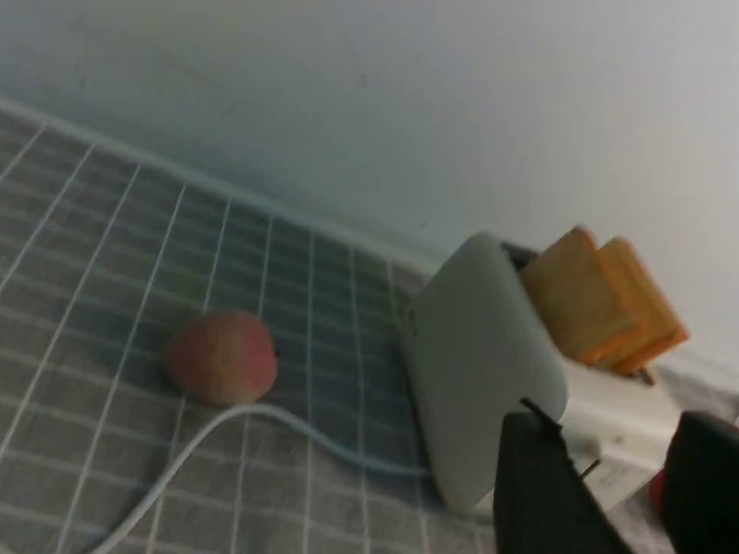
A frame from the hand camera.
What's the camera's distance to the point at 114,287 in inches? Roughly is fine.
roughly 18 inches
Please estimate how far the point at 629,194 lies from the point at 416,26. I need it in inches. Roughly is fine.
roughly 10 inches
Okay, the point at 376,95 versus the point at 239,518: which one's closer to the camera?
the point at 239,518
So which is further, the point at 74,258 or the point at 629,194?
the point at 629,194
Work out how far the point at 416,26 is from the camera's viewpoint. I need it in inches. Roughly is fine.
roughly 21 inches
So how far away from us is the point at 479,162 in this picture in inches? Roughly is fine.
roughly 25 inches
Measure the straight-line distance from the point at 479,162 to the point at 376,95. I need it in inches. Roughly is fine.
roughly 5 inches
